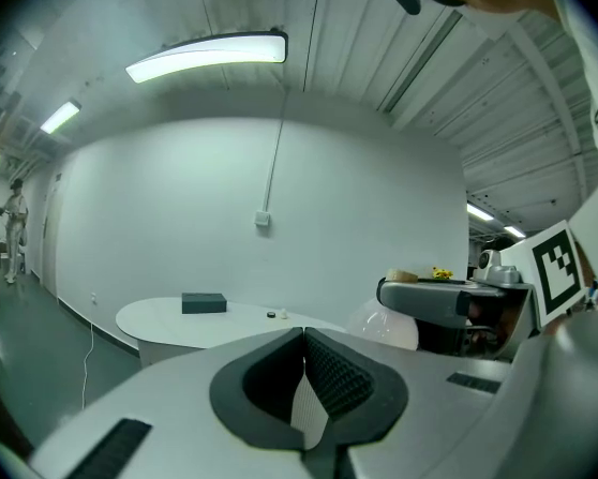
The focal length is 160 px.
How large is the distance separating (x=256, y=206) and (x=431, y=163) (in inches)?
64.21

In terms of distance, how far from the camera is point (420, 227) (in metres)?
1.14

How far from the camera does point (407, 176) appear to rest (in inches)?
46.34

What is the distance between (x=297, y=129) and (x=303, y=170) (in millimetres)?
387

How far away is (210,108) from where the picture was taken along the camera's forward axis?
3.764 ft

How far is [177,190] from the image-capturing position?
1.07 m

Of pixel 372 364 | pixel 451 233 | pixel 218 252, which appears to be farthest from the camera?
pixel 451 233

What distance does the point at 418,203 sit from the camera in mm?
1161

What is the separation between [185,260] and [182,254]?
5.5 cm

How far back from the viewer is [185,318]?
0.66 m

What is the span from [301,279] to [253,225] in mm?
488

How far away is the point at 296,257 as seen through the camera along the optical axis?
1.07 meters

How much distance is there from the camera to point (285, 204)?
1.10 metres

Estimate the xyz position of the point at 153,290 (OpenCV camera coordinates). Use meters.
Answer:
(-1.153, 0.396, 0.995)

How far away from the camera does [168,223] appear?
1.05 meters

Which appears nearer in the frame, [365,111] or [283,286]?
[283,286]

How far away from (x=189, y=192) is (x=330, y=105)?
1.39m

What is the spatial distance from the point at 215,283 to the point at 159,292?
0.53 meters

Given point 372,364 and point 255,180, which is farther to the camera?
point 255,180

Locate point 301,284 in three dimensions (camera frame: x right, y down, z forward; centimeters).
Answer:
(1.8, 30.3, 105.8)

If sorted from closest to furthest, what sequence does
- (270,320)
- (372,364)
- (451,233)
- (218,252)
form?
(372,364)
(270,320)
(218,252)
(451,233)

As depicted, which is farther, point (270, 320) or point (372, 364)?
point (270, 320)

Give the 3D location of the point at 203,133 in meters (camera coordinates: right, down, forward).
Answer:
(-0.806, -0.903, 1.122)
